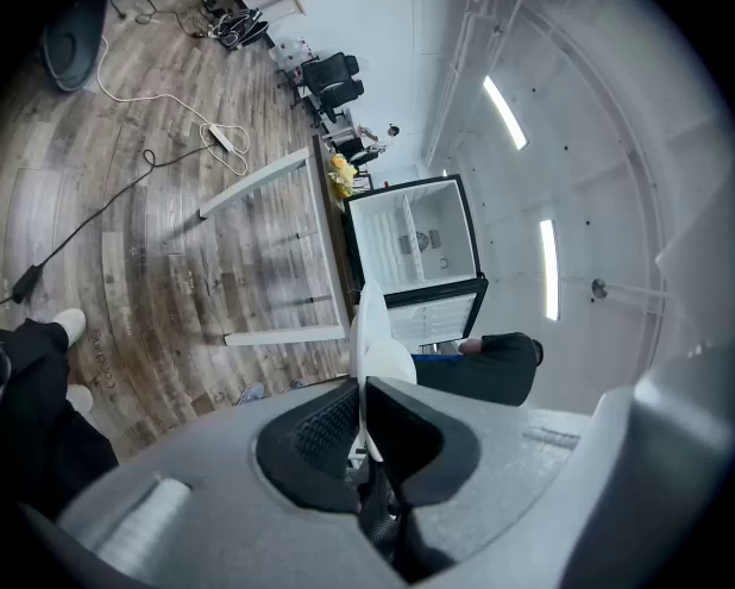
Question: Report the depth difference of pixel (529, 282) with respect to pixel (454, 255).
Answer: About 2.10 meters further away.

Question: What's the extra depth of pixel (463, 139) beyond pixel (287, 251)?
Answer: Depth difference is 2.08 meters.

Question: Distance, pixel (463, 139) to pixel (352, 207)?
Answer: Looks like 5.66 meters.

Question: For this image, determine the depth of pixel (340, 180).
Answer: Pixel (340, 180) sits about 0.66 meters away.

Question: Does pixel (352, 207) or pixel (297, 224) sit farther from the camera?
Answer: I think pixel (297, 224).

